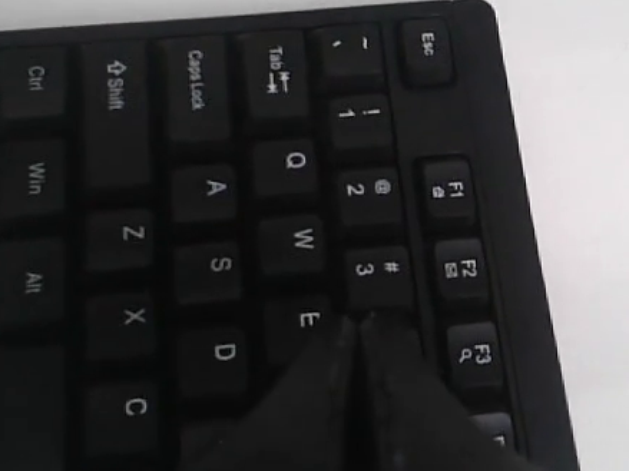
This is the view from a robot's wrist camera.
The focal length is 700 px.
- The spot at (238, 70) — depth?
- 17.0 centimeters
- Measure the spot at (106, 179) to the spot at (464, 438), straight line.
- 11.2 centimeters
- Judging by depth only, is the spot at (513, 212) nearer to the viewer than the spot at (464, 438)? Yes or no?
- no
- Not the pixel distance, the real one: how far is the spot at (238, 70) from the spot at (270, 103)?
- 1.2 centimeters
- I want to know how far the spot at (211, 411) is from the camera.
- 15.1 centimeters
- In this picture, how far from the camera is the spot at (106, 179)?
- 16.2 centimeters
